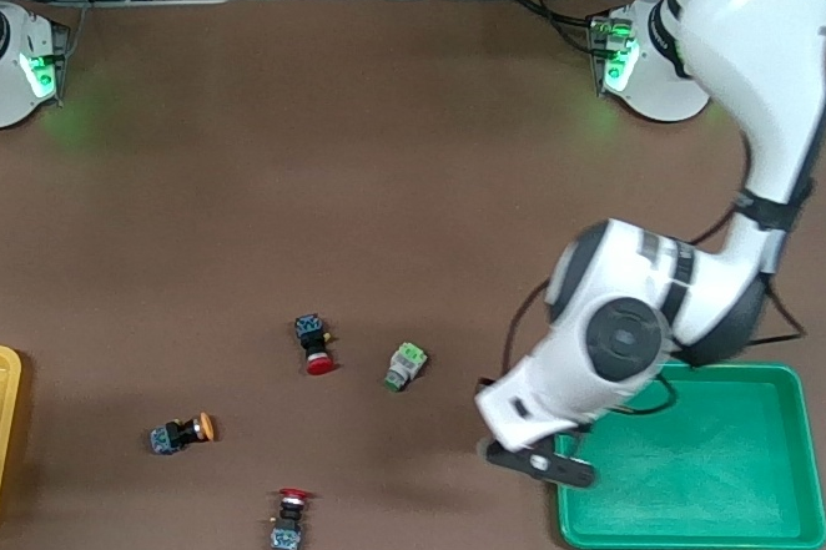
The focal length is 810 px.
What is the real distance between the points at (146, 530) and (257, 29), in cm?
82.6
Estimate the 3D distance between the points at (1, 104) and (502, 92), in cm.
77.4
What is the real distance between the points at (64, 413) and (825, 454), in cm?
101.9
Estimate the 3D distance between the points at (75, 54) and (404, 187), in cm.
59.0
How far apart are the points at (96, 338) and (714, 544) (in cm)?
86.9
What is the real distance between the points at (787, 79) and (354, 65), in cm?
78.4
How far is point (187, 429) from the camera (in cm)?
107.8
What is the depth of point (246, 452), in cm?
109.9
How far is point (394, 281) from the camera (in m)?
1.18
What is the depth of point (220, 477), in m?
1.08
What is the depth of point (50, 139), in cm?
127.5
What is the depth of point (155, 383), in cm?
113.1
